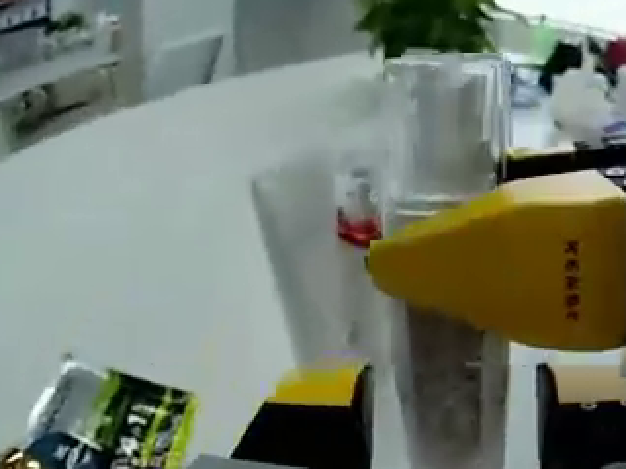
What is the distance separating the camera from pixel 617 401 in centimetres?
6.6

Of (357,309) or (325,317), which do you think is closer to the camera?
(325,317)

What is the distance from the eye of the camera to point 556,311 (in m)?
0.056

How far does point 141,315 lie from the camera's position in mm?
396

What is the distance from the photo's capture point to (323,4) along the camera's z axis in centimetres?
264.5

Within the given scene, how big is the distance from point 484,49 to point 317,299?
82.0 cm

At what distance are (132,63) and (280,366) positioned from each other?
108.37 inches

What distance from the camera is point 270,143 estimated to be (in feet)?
2.401

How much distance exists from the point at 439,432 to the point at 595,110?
69.6 cm

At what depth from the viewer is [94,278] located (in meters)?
0.447

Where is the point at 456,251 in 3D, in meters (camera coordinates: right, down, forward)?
(0.024, 0.003, 0.066)

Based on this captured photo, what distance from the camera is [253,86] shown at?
43.28 inches

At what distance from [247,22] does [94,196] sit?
3138mm

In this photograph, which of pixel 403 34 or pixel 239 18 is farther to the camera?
pixel 239 18

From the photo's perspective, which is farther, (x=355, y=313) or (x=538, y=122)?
(x=538, y=122)

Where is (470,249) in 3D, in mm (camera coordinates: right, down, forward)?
(25, 3, 64)

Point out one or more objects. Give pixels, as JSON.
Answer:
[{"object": "crumpled sachet", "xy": [96, 442]}]

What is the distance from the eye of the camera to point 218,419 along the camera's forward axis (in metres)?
0.298
